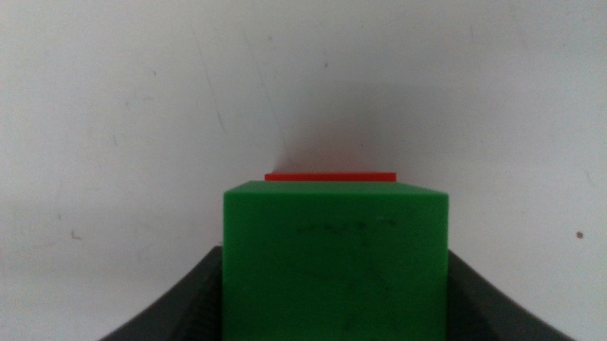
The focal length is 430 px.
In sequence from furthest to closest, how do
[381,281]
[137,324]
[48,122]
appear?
[48,122], [381,281], [137,324]

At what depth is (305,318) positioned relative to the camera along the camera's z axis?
0.325ft

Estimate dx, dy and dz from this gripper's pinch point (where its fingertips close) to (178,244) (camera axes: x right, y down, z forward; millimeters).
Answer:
(-67, 5, 88)

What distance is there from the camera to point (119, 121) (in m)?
0.203

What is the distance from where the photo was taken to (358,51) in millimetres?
206

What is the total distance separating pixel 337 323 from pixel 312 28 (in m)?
0.147

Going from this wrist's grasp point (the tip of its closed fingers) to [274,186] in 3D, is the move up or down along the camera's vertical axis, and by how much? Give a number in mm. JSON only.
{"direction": "up", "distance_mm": 25}

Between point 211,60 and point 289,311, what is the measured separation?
14.0 centimetres

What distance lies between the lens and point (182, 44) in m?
0.203

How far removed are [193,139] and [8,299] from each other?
0.118 meters

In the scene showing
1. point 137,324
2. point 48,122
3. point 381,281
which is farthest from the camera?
point 48,122

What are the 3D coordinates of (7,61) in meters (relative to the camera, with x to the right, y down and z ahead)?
(-0.138, -0.051, 0.200)

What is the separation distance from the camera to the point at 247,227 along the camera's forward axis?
100 millimetres

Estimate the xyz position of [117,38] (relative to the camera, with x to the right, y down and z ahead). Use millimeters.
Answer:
(-87, -61, 202)

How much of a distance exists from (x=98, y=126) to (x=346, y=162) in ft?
0.390

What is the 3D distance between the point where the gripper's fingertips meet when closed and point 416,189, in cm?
3.6

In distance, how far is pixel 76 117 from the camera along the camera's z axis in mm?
202

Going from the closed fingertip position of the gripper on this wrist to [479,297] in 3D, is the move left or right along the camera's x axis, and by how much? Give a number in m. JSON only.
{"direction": "right", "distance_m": 0.030}

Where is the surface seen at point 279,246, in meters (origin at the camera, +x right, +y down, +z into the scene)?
(-0.006, 0.018, 0.099)

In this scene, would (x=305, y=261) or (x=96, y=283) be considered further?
(x=96, y=283)

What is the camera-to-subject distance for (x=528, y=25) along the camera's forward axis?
0.209m

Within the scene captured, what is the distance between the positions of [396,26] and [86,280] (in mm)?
192

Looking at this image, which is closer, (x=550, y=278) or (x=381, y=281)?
(x=381, y=281)

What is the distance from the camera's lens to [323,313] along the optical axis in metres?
0.099

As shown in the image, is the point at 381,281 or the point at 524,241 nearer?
the point at 381,281

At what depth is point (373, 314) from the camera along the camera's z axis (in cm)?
9.9

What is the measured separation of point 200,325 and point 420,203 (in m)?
0.055
